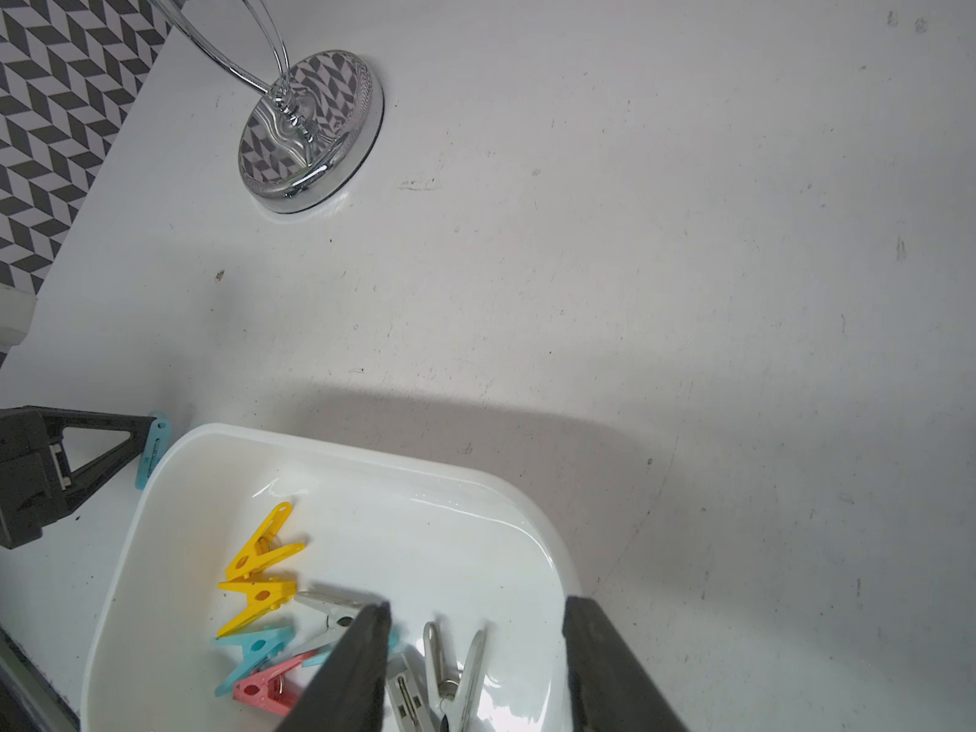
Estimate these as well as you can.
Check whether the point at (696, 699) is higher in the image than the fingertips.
no

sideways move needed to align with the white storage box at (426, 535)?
left 0.5 inches

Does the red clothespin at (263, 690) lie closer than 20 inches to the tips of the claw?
yes

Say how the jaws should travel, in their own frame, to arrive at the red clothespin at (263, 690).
left 4.0 inches / down 6.2 inches / forward 2.6 inches

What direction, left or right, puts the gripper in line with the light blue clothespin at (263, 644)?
left

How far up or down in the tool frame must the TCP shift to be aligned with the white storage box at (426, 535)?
down 3.3 inches

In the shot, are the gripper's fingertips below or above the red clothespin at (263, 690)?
above

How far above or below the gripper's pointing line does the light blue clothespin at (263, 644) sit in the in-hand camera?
down 5.9 inches

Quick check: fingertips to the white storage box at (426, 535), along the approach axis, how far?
4.0 inches

